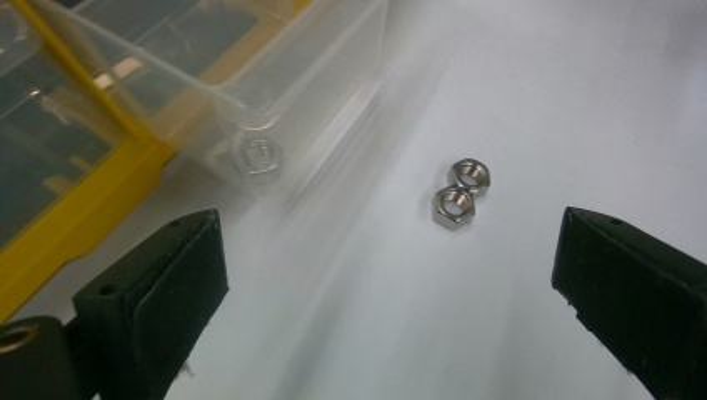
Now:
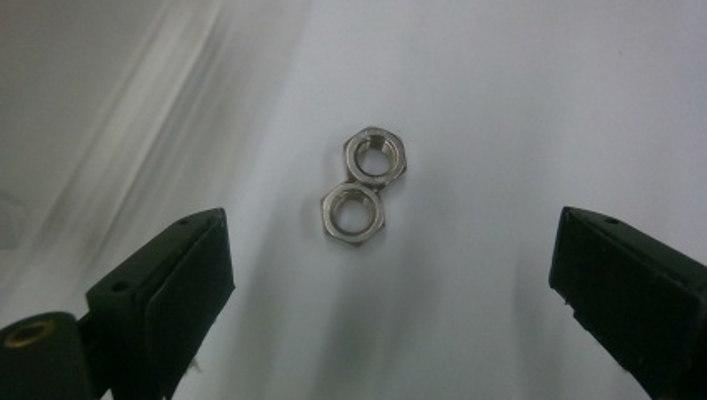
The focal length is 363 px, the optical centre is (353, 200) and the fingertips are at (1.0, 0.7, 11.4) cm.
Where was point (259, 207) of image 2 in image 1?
[393, 195]
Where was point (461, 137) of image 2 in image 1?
[526, 172]
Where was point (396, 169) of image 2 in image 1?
[483, 183]
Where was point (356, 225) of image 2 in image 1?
[456, 211]
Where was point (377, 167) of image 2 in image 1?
[471, 181]
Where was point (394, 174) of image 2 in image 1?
[481, 186]
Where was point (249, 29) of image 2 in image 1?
[397, 98]
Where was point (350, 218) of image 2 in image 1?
[452, 207]
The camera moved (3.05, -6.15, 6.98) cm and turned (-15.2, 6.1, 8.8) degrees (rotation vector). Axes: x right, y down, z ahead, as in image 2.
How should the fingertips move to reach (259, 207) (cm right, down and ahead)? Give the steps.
Same point in image 1: (393, 195)
Lens distortion: small
With the camera's turn undone = (393, 195) rotated by (15.2, -6.1, -8.8) degrees = (346, 93)
Shift in y = 93 - 207 = -114 px
Pixels from centre = 93 - 200 = -107 px
Depth = (focal length · move down - pixels from centre · move ahead) / shift = (363 · (-6.15) - (-107) · 6.98) / (-114) = (-2232.45 - (-746.86)) / (-114) = -1485.59 / (-114) = 13.0 cm
Right of the camera = (x - centre x) · depth / focal length = (259 - 353) · 13.0 / 363 = -3.4 cm
Down from the camera = (y - centre y) · depth / focal length = (207 - 200) · 13.0 / 363 = 0.3 cm
Offset = (right, down, depth) - fingertips = (-3.4, 0.3, 13.0) - (1.0, 0.7, 11.4) = (-4.4, -0.4, 1.6) cm
If I closed now, would that point be between the fingertips? no
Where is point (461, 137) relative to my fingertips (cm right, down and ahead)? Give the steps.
Same point in image 1: (526, 172)
Lens distortion: small
With the camera's turn undone = (526, 172) rotated by (15.2, -6.1, -8.8) degrees = (476, 50)
Shift in y = 50 - 137 = -87 px
Pixels from centre = 50 - 200 = -150 px
Depth = (focal length · move down - pixels from centre · move ahead) / shift = (363 · (-6.15) - (-150) · 6.98) / (-87) = (-2232.45 - (-1047)) / (-87) = -1185.45 / (-87) = 13.6 cm
Right of the camera = (x - centre x) · depth / focal length = (461 - 353) · 13.6 / 363 = 4.0 cm
Down from the camera = (y - centre y) · depth / focal length = (137 - 200) · 13.6 / 363 = -2.4 cm
Offset = (right, down, depth) - fingertips = (4.0, -2.4, 13.6) - (1.0, 0.7, 11.4) = (3.0, -3.1, 2.2) cm
If I closed now, would that point be between the fingertips? no
